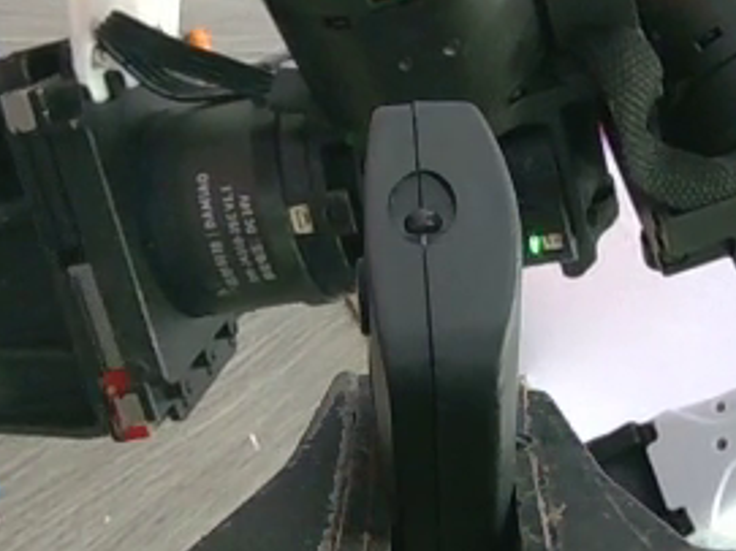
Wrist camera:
camera range gap pixel (672, 449) over pixel (275, 137):
238mm
pixel (495, 310) range from camera:
90mm
camera depth of pixel (387, 465):
98mm
direct distance pixel (77, 476)–pixel (267, 248):
160mm
